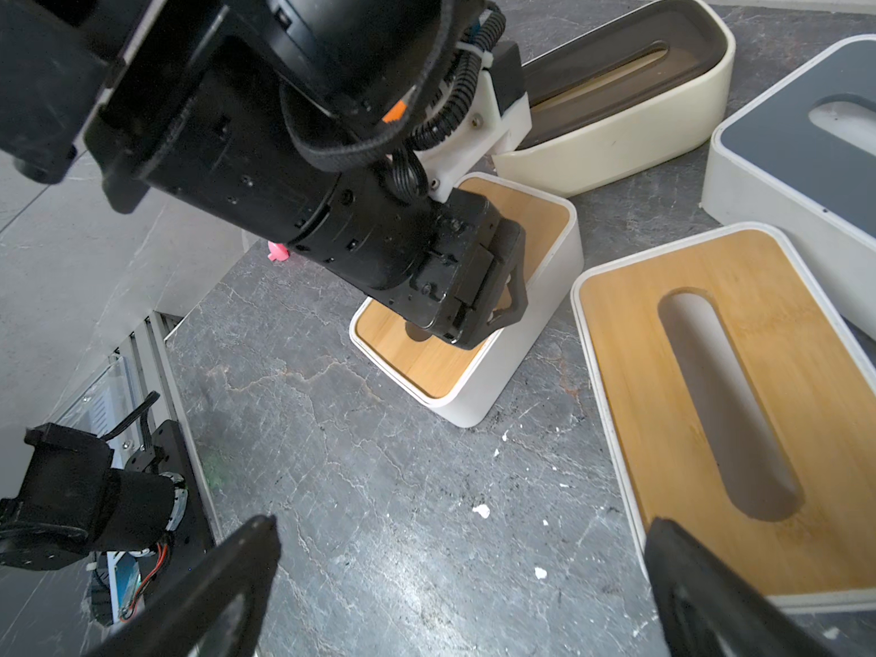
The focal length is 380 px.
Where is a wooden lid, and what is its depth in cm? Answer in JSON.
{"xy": [869, 533], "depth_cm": 15.9}
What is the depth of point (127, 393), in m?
0.502
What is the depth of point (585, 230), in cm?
34.3
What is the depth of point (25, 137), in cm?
8.6
